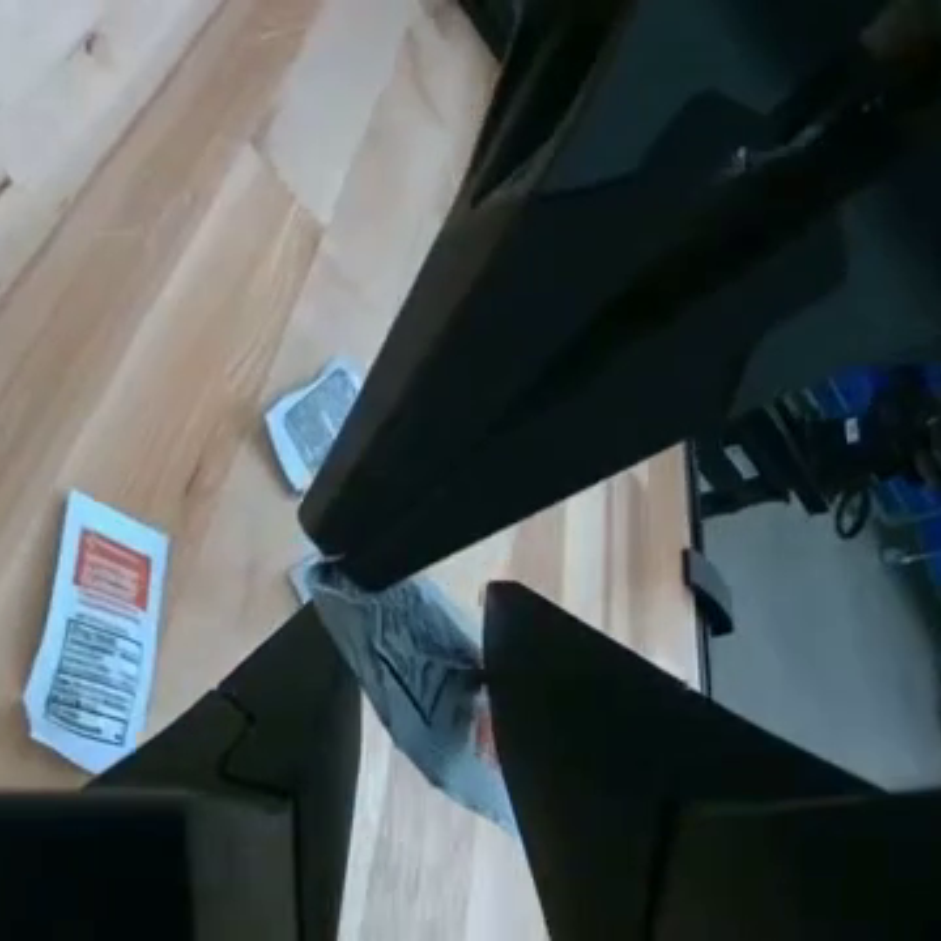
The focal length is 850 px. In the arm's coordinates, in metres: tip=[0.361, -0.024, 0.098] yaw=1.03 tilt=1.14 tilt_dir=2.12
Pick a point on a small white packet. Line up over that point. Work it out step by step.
Small white packet: at (92, 667)
Going straight down, the gripper lands at: (26, 779)
Error right in the image ≈ 0.010 m
Error up in the image ≈ 0.026 m
Image right, in the arm's axes = (cos(yaw), sin(yaw)) = (cos(1.03), sin(1.03)) = (0.515, 0.857)
Image up, in the arm's axes = (-sin(yaw), cos(yaw)) = (-0.857, 0.515)
Move = error right * image right + error up * image up = 0.010 * (0.515, 0.857) + 0.026 * (-0.857, 0.515) = (-0.017, 0.022) m
Target = tip + move = (0.361, -0.024) + (-0.017, 0.022) = (0.344, -0.002) m
Length of the move = sqrt((-0.017)^2 + 0.022^2) = 0.028 m
Lined up before moving (within 0.02 m)? 0.028 >= 0.02, so no
